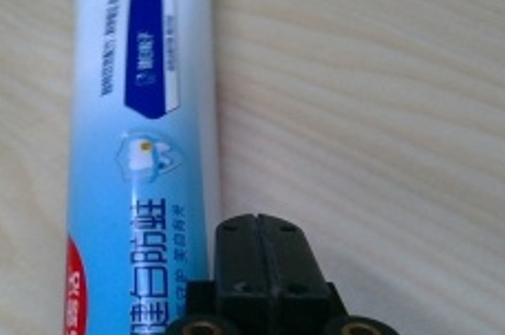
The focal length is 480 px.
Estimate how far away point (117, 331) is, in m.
0.102
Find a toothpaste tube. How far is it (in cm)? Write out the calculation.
Pixel: (144, 184)
Opposite edges: (71, 169), (216, 174)
Apparent span = √((216 - 71)² + (174 - 169)²) = 145 px
Physical span ≈ 4.1 cm
Depth = focal length × physical span / apparent span = 480 × 4.1 / 145 = 13.6 cm
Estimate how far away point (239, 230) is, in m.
0.103
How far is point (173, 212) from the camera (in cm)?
12.0
